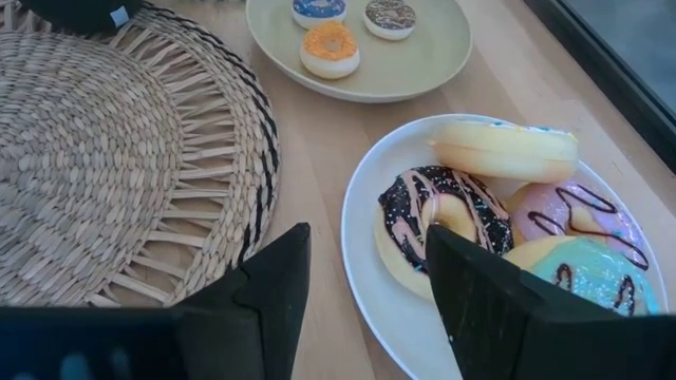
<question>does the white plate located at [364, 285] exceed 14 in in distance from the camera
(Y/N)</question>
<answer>N</answer>
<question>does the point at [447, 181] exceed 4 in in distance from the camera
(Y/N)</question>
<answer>Y</answer>
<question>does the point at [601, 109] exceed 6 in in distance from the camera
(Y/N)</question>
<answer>Y</answer>
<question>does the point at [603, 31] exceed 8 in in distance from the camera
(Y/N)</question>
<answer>Y</answer>
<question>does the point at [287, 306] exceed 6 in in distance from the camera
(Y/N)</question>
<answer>N</answer>
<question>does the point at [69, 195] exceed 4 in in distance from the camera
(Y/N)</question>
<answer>Y</answer>
